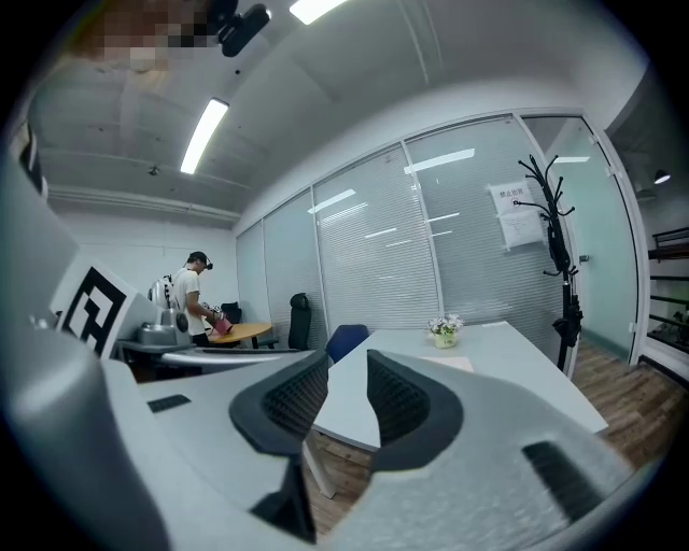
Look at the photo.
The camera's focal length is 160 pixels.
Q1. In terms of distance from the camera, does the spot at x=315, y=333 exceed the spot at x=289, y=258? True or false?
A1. false

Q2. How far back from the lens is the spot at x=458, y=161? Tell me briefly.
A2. 3.2ft, roughly.

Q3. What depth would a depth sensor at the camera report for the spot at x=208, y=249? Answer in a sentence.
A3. The depth is 8.8ft.

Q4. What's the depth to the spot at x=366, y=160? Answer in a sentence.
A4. I'd estimate 4.6ft.

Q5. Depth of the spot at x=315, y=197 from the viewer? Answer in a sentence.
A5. That's 5.7ft.

